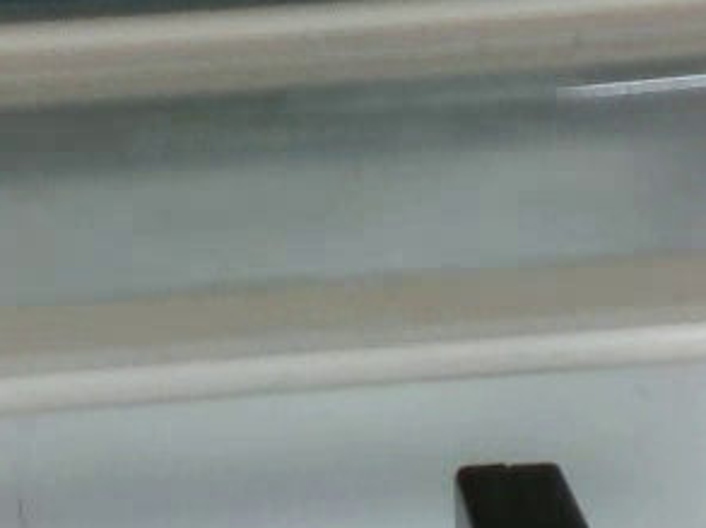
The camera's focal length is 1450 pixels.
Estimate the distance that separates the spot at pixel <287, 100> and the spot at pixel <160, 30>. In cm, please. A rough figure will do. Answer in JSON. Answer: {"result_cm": 5}
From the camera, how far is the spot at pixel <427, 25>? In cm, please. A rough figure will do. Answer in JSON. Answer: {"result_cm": 48}
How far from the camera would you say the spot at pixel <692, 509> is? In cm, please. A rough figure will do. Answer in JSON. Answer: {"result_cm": 42}
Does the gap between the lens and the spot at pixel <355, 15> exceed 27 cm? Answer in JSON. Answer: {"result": true}
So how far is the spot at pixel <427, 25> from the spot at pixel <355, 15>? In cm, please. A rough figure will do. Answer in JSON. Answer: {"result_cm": 2}
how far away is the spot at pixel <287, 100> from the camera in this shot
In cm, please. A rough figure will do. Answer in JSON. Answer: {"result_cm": 47}
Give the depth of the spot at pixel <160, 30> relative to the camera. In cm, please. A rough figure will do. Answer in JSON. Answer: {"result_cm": 47}
